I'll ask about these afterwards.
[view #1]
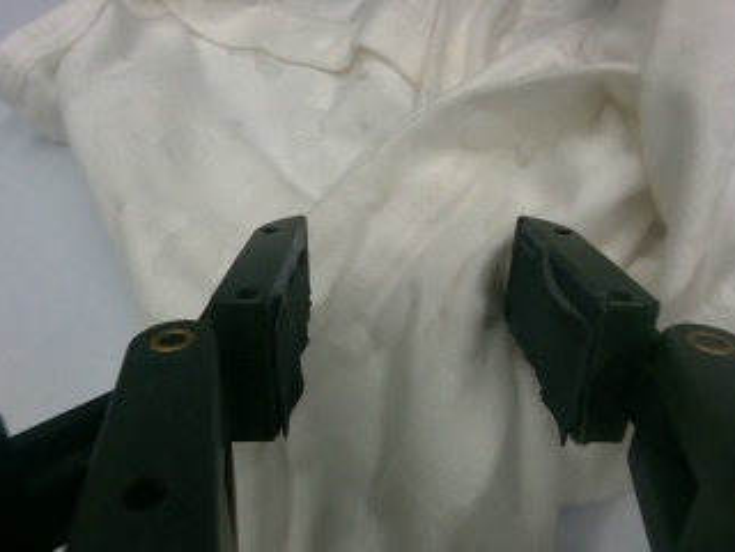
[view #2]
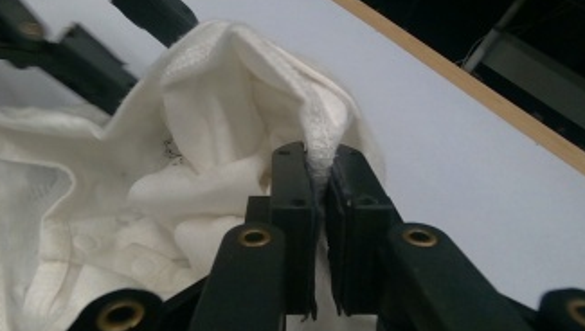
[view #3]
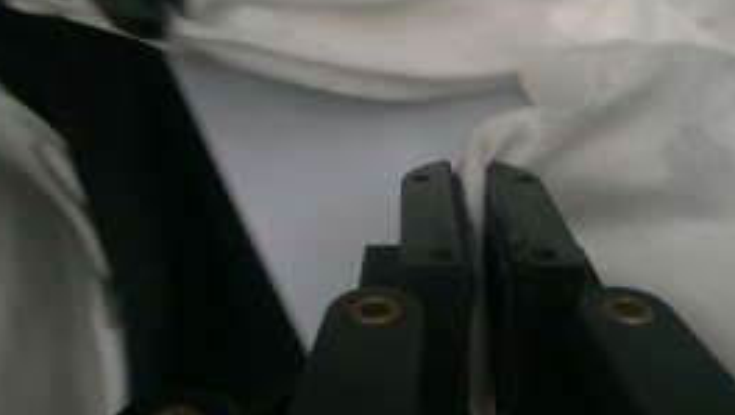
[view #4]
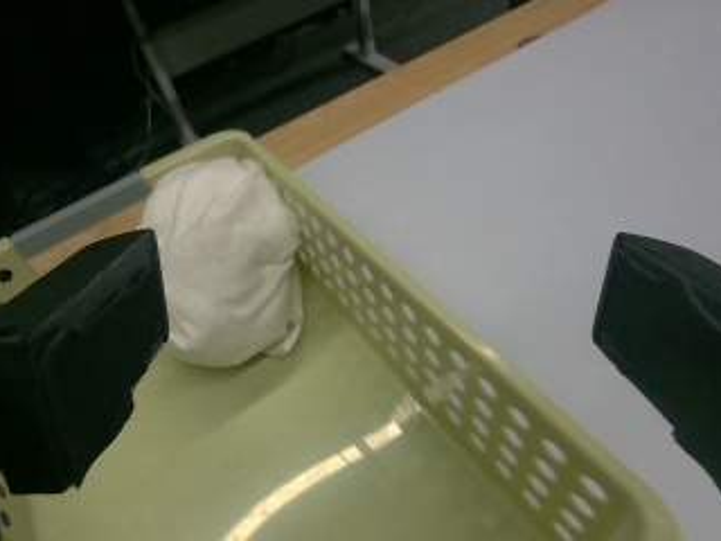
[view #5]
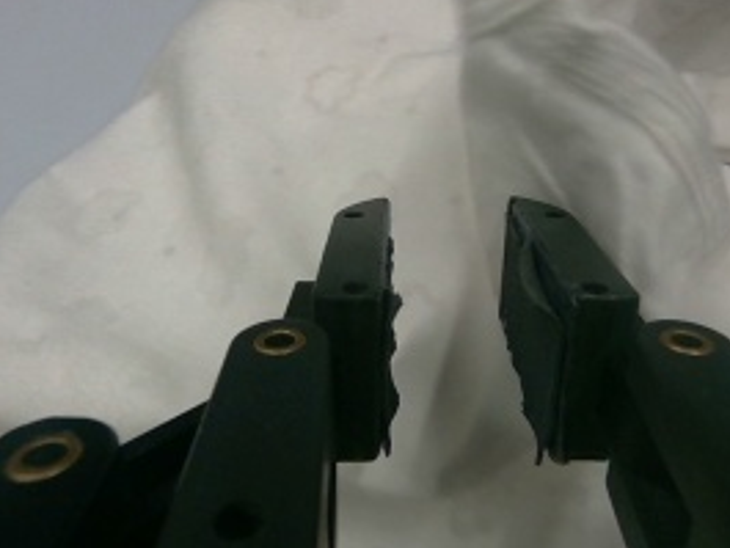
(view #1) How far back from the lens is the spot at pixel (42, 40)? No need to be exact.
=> 0.16 m.
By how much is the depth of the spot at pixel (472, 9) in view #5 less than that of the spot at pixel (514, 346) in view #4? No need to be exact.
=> 0.14 m.
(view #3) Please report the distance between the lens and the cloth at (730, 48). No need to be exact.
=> 0.15 m.
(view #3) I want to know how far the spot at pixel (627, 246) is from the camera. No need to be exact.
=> 0.12 m.
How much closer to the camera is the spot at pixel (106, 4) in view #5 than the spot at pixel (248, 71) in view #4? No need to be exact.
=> 1.78 m.
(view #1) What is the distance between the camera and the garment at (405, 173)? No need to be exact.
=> 0.13 m.
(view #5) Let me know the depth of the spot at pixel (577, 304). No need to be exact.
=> 0.07 m.
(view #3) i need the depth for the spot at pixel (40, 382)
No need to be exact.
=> 0.19 m.
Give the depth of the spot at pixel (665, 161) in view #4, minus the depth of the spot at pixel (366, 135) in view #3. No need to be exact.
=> 0.18 m.
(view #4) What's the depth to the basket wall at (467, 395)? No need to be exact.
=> 0.20 m.
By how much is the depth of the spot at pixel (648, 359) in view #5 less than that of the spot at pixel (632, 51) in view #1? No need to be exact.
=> 0.07 m.
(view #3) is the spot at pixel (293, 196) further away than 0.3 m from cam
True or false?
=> False.
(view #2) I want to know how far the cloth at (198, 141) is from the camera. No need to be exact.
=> 0.15 m.
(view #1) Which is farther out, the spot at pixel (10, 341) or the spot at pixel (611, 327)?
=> The spot at pixel (10, 341).
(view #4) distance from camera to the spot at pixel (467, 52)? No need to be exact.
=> 0.52 m.
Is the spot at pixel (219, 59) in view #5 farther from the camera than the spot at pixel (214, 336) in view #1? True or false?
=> True.
